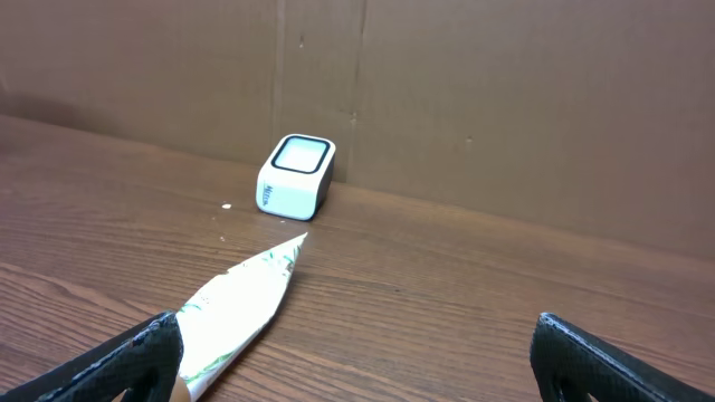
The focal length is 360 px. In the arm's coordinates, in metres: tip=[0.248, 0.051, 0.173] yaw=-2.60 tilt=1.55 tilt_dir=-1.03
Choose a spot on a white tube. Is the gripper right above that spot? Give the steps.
White tube: pixel (225, 316)
Going straight down, the gripper lands: below the image
Gap right in the image ≈ -0.089 m
Gap up in the image ≈ 0.149 m
Image right, in the arm's axes = (cos(yaw), sin(yaw)) = (cos(-2.60), sin(-2.60)) = (-0.857, -0.516)
Image up, in the arm's axes = (-sin(yaw), cos(yaw)) = (0.516, -0.857)
Move = gap right · image right + gap up · image up = -0.089 · (-0.857, -0.516) + 0.149 · (0.516, -0.857) = (0.153, -0.082) m
Goal = tip + move = (0.248, 0.051) + (0.153, -0.082) = (0.401, -0.031) m
Distance to move = √(0.153² + (-0.082)²) = 0.174 m
Lined up (within 0.02 m)? 0.174 ≥ 0.02, so no
